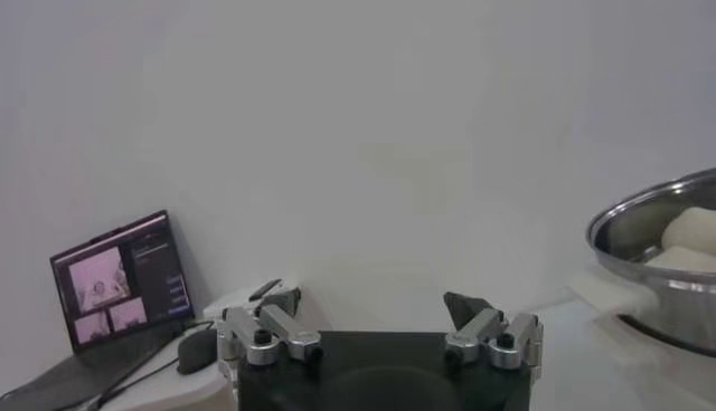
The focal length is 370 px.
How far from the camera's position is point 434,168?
704 millimetres

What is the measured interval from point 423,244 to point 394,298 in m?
0.133

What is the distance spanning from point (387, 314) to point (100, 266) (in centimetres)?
67.7

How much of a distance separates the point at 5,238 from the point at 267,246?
72.8 cm

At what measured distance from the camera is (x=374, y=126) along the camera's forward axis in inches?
28.06

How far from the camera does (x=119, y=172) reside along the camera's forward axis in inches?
33.03

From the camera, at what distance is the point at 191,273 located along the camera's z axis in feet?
2.776

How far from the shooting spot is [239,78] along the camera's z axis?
750mm

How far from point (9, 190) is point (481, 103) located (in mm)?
1130

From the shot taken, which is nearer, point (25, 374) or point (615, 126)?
point (615, 126)

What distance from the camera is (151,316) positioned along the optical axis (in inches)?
32.46

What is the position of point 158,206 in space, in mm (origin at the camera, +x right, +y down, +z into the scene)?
(-459, -2, 834)

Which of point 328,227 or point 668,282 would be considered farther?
point 328,227

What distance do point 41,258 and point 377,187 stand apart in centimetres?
87.9

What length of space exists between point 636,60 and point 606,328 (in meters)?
0.472

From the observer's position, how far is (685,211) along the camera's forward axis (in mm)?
430

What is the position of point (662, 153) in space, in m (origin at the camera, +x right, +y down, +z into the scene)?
(0.517, -0.091, 0.621)

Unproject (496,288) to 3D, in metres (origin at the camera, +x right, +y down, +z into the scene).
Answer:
(0.267, 0.160, 0.720)

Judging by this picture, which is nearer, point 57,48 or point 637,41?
point 637,41

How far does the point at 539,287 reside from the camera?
0.703 meters

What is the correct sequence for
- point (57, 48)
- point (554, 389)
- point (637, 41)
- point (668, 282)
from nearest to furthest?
point (668, 282)
point (554, 389)
point (637, 41)
point (57, 48)

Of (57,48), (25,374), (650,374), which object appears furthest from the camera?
(25,374)

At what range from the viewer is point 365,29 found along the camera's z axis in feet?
2.252
